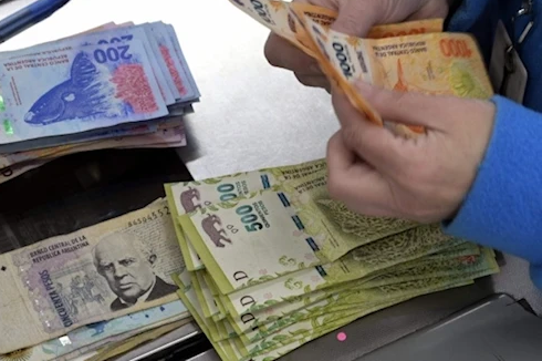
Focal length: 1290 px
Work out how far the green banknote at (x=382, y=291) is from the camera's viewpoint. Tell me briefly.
About 68.7 centimeters from the camera.
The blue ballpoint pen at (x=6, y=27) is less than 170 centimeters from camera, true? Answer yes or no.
Yes.
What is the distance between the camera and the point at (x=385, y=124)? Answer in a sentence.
Its depth is about 61.6 centimeters.
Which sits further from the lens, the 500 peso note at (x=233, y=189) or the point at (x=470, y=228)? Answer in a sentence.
The 500 peso note at (x=233, y=189) lies farther out.
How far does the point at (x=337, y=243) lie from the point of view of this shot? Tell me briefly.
Roughly 68.1 centimeters.
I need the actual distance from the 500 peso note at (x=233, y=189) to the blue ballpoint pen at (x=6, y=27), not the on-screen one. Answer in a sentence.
It's about 19.6 centimeters.
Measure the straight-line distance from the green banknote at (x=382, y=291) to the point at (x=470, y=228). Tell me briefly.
Around 9.7 centimeters.
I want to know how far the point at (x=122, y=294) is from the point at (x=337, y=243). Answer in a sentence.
That's roughly 11.9 centimeters.
